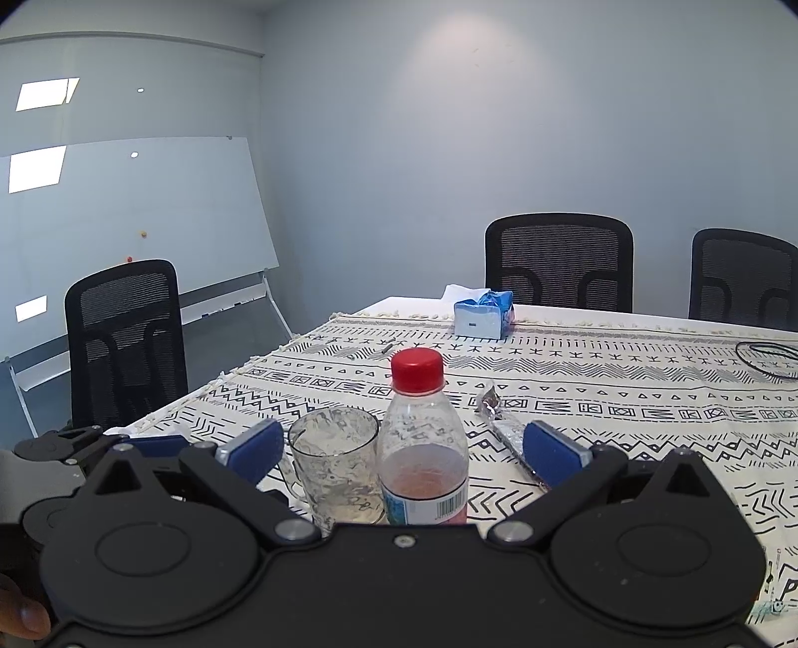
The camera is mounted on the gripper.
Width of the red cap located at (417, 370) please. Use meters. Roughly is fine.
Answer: I'd put it at 0.03 m.
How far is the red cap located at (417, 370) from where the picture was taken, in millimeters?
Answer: Somewhere near 212 mm.
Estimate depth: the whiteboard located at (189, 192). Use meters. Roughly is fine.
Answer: It's roughly 1.64 m from the lens.
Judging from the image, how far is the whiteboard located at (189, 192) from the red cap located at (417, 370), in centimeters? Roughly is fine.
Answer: ~201 cm
